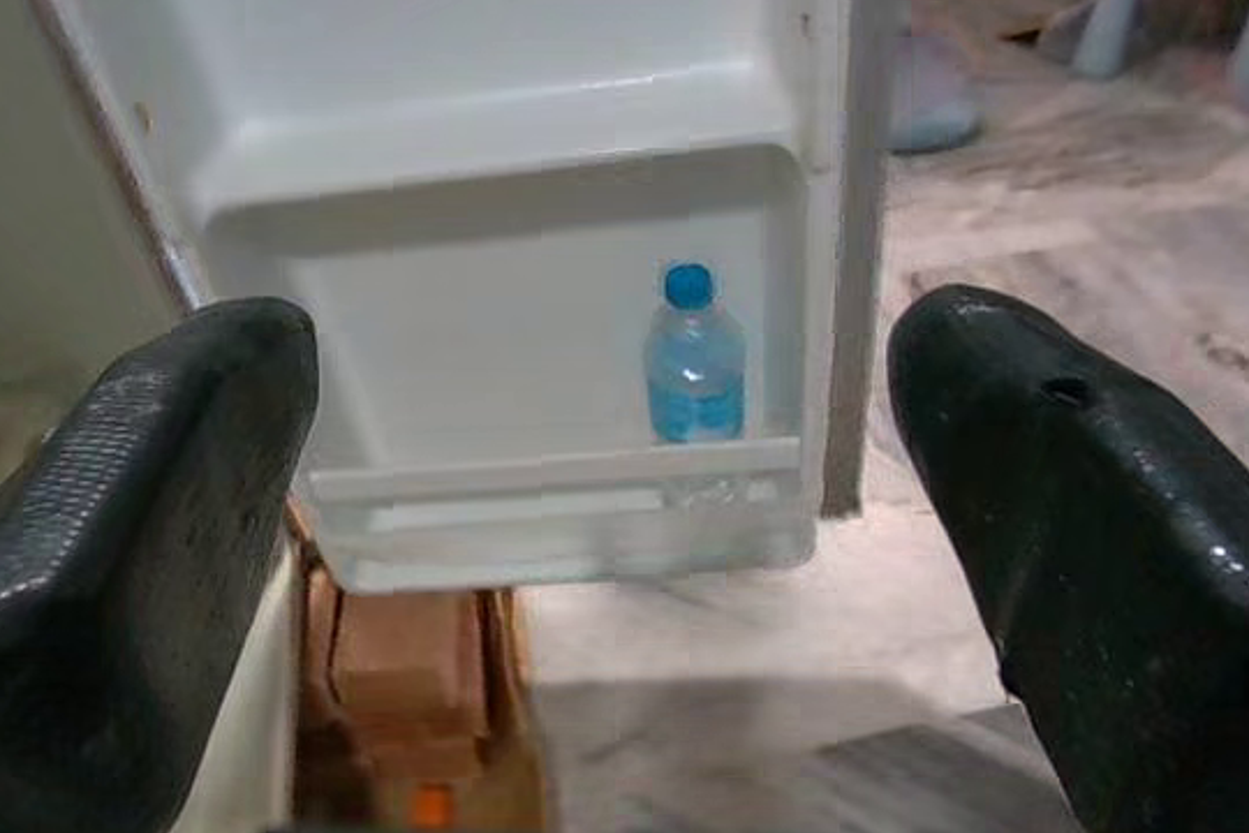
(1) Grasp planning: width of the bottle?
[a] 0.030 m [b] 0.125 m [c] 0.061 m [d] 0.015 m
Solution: [c] 0.061 m
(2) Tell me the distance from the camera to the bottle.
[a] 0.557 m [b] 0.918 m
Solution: [a] 0.557 m
